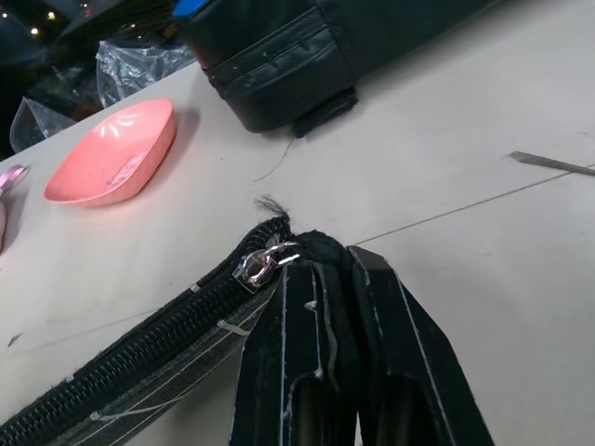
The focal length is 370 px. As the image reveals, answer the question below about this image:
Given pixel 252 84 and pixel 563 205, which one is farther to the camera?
pixel 252 84

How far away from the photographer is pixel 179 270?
0.882 ft

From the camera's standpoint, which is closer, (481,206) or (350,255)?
(350,255)

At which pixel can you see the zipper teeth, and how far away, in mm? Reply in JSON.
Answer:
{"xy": [140, 366], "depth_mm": 104}

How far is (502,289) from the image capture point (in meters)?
0.17

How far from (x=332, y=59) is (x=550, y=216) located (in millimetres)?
166

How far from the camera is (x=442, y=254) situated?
19.1 centimetres

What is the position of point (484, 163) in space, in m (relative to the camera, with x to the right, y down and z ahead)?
(0.113, -0.035, 0.213)

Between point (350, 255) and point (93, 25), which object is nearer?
point (350, 255)

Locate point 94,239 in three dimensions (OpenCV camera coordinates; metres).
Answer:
(-0.184, 0.016, 0.343)

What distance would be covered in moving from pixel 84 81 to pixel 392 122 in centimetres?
97.5

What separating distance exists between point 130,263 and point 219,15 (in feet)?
0.65

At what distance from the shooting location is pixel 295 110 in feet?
0.91

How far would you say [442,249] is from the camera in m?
0.19

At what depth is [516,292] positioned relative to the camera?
164mm

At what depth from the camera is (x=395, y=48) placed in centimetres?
25.6

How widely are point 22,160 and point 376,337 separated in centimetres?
67.7

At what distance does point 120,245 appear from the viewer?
1.044 ft

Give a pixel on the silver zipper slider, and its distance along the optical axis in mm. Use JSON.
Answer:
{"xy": [262, 263], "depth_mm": 99}
